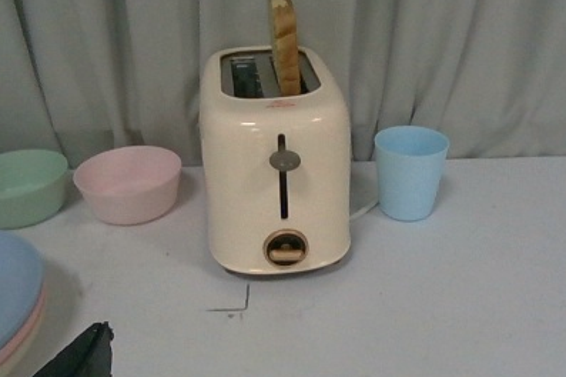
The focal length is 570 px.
- Estimate the actual length of the cream toaster. Reply in plain English.
- I'd say 19.6 cm.
- Judging by the image, how wide do you think the cream toaster is? Reply in plain English.
- Roughly 12.6 cm.
- Depth to the cream toaster, please. Reply in plain English.
- Its depth is about 45.7 cm.
